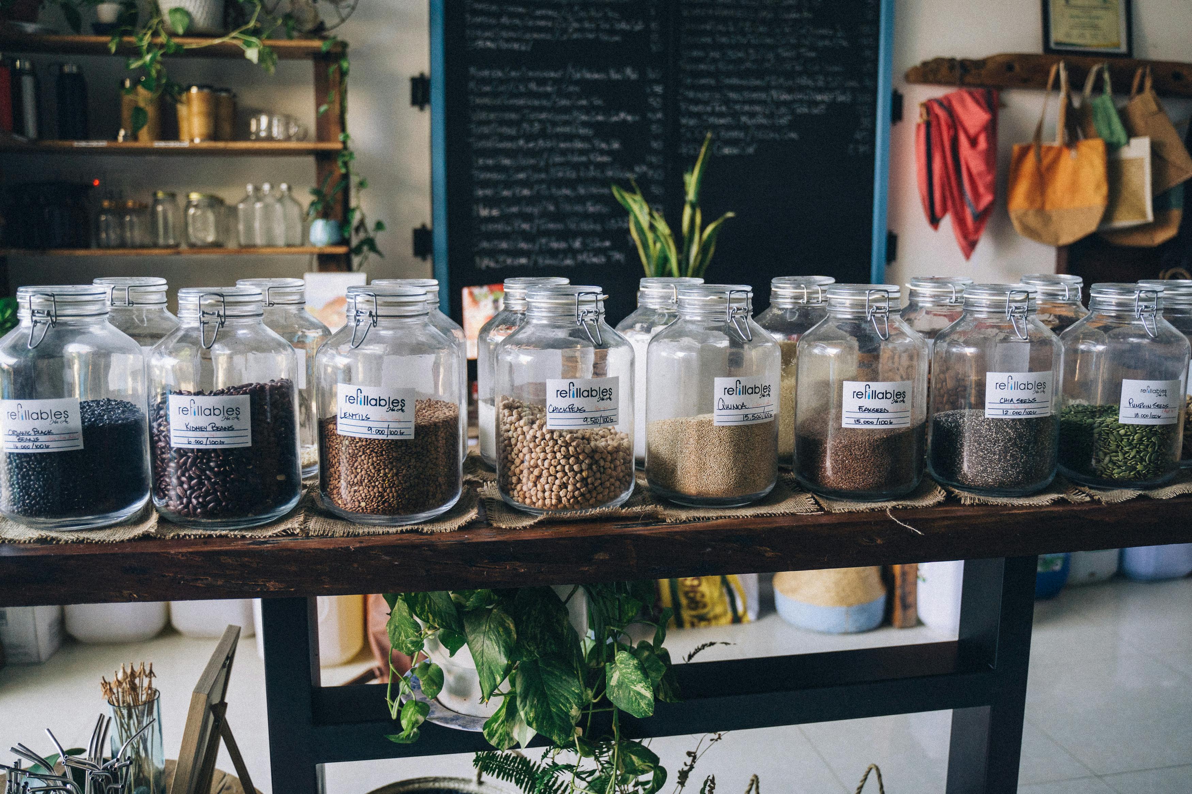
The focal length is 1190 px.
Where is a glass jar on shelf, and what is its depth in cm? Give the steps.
Position in the image: (390, 409)
Edges: (388, 286), (392, 521)
Span in the image = sqrt((392 - 388)^2 + (521 - 286)^2) = 235 px
Real span ≈ 28.5 cm
Distance = focal length * real span / span in the image = 1190 * 28.5 / 235 = 144.3 cm
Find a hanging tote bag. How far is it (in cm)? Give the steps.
Position in the image: (1056, 180)
Edges: (1054, 244), (1061, 61)
Span in the image = sqrt((1061 - 1054)^2 + (244 - 61)^2) = 183 px
Real span ≈ 58.8 cm
Distance = focal length * real span / span in the image = 1190 * 58.8 / 183 = 382.4 cm
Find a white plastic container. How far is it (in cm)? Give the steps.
Position in the image: (114, 621)
Edges: (66, 624), (167, 618)
Span in the image = sqrt((167 - 66)^2 + (624 - 618)^2) = 101 px
Real span ≈ 27.6 cm
Distance = focal length * real span / span in the image = 1190 * 27.6 / 101 = 325.2 cm
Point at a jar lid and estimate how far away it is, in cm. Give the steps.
Position in the image: (61, 301)
Edges: (17, 303), (106, 300)
Span in the image = sqrt((106 - 17)^2 + (303 - 300)^2) = 89 px
Real span ≈ 10.5 cm
Distance = focal length * real span / span in the image = 1190 * 10.5 / 89 = 140.4 cm
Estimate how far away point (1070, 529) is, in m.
1.526
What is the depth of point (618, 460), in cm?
149.4
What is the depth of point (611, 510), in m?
1.477
